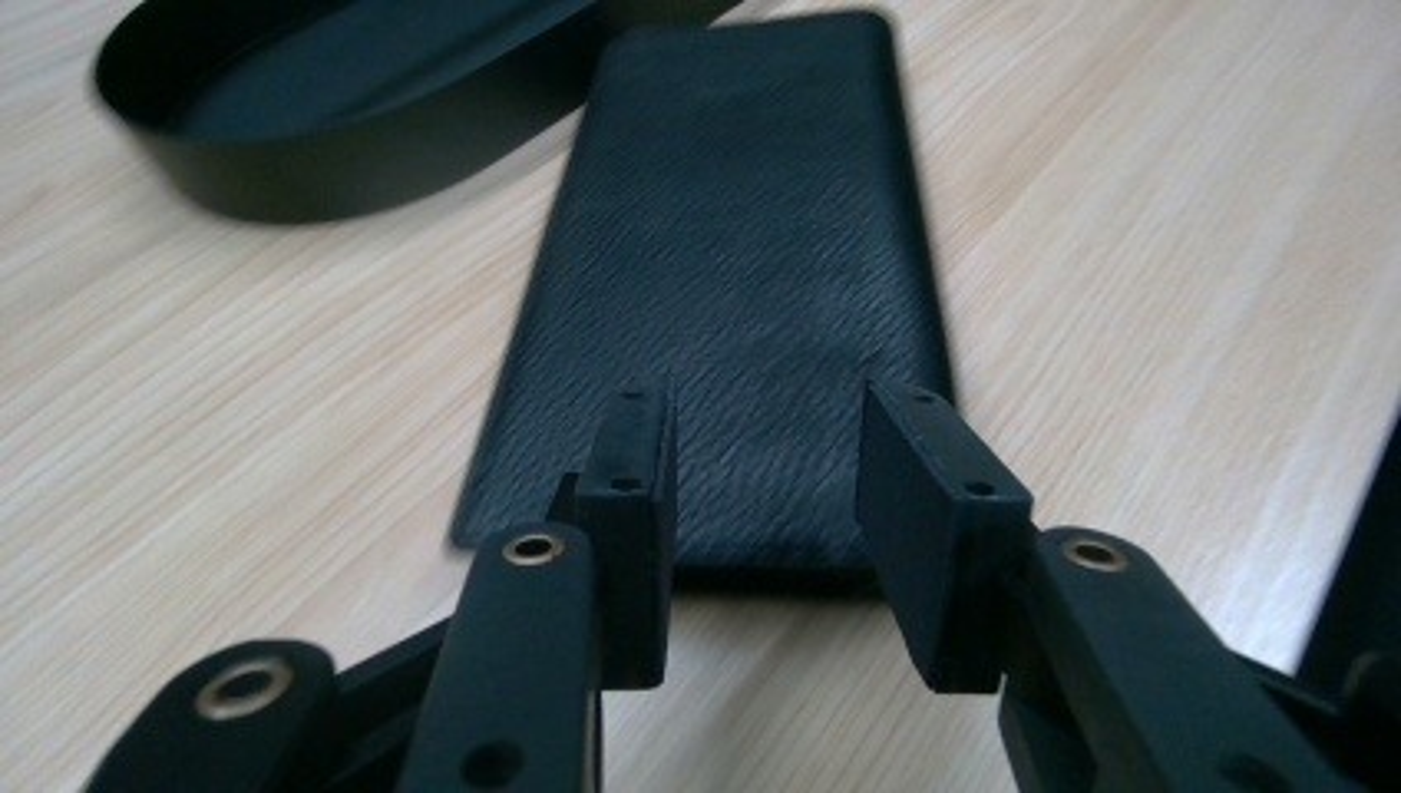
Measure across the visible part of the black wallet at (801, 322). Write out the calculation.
Real size ≈ 10.3 cm
Endpoints: (546, 240), (949, 370)
Size in pixels = √((949 - 546)² + (370 - 240)²) = 423 px
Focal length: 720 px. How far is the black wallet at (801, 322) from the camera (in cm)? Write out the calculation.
Depth = focal length · real size / size in pixels = 720 · 10.3 / 423 = 17.5 cm
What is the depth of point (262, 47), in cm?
28.9
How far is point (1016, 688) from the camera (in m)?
0.072
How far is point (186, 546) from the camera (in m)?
0.157
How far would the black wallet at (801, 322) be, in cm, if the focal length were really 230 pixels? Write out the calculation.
Depth = focal length · real size / size in pixels = 230 · 10.3 / 423 = 5.6 cm
